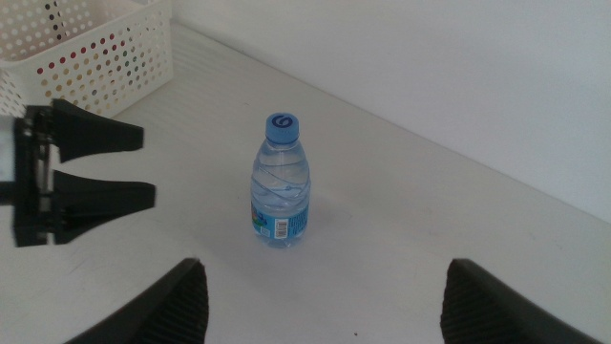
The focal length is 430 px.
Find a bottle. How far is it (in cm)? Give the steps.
Location: (281, 168)
Edges: (251, 180), (309, 180)
Apparent size = 309 - 251 = 58 px
True size: about 5.9 cm
Distance from the camera = focal length * true size / apparent size = 430 * 5.9 / 58 = 43.7 cm
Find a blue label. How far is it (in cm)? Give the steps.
Location: (274, 227)
Edges: (252, 220), (306, 223)
Apparent size = sqrt((306 - 252)^2 + (223 - 220)^2) = 54 px
True size: about 6.1 cm
Distance from the camera = focal length * true size / apparent size = 430 * 6.1 / 54 = 48.6 cm
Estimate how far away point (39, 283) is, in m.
0.454
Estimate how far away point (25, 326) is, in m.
0.418
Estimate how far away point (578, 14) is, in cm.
46.3
